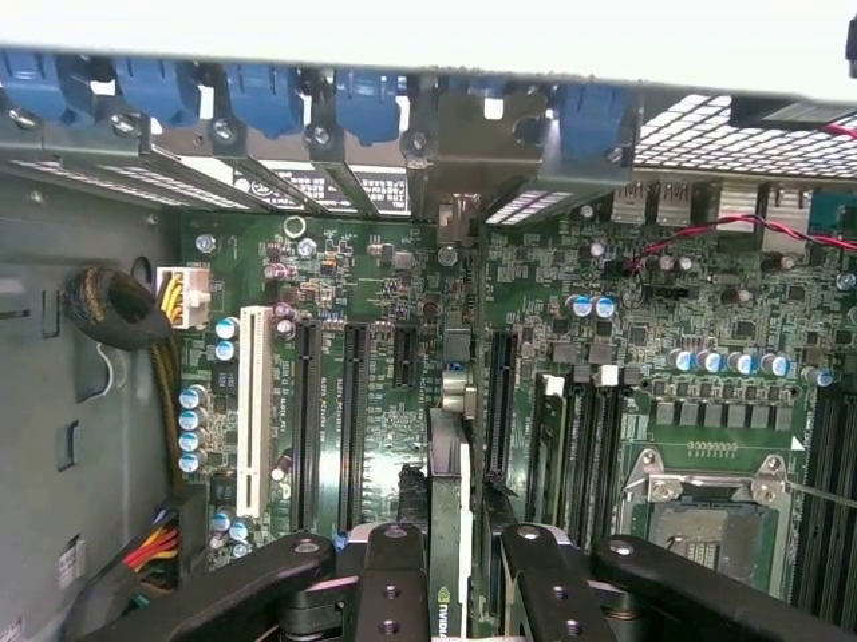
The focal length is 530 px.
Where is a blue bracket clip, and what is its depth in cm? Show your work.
Pixel: (268, 95)
Opposite edges: (232, 104), (296, 94)
Apparent size = √((296 − 232)² + (104 − 94)²) = 65 px
True size ≈ 1.2 cm
Depth = focal length × true size ÷ apparent size = 530 × 1.2 ÷ 65 = 9.8 cm
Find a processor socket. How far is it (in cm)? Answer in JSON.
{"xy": [702, 503], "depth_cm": 22.9}
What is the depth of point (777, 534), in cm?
23.4
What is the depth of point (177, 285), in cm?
19.5
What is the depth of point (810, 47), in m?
0.069
